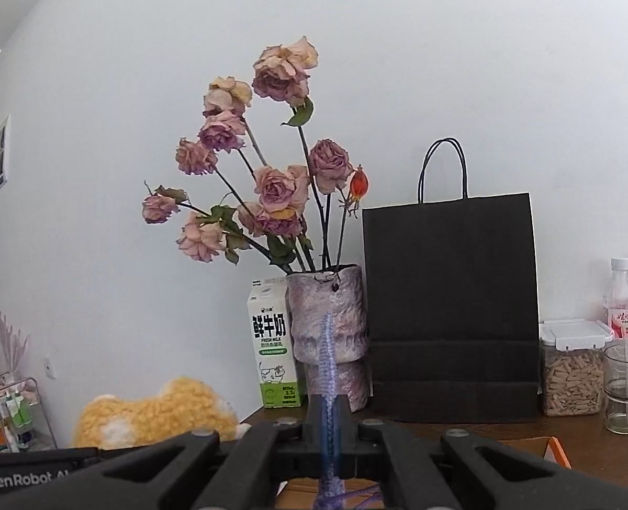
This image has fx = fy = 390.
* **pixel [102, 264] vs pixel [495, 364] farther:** pixel [102, 264]
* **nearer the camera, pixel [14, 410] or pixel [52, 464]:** pixel [52, 464]
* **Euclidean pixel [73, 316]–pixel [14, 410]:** 552 millimeters
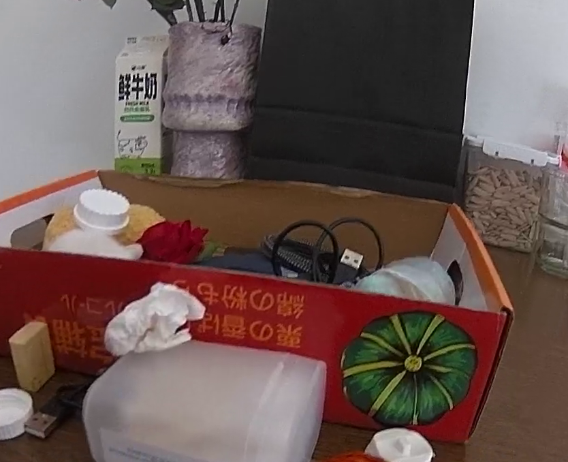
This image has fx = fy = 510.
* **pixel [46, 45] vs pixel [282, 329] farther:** pixel [46, 45]
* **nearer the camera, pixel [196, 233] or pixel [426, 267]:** pixel [426, 267]
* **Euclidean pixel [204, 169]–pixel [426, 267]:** 457 millimeters
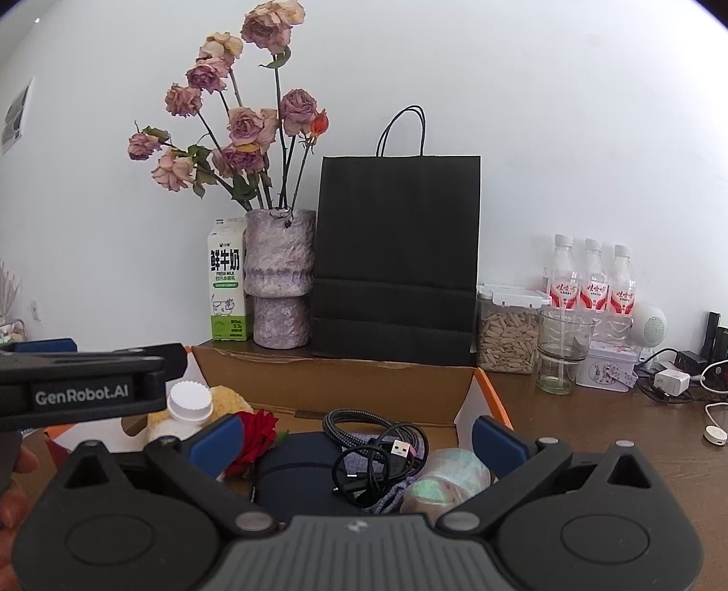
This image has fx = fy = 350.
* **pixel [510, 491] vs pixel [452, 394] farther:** pixel [452, 394]
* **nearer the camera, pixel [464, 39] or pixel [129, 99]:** pixel [464, 39]
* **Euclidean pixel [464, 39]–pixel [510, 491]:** 743 millimeters
